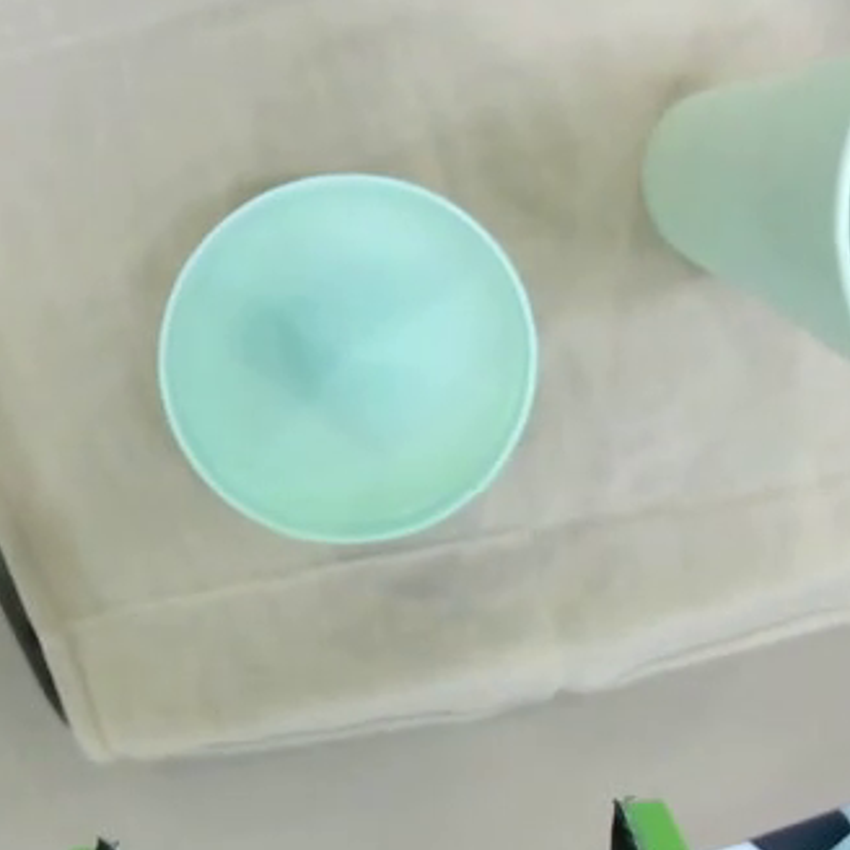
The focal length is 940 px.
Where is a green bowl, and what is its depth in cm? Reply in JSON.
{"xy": [345, 361], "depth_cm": 30.9}
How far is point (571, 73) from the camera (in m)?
0.29
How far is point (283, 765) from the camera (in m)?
0.40
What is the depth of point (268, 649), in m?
0.37
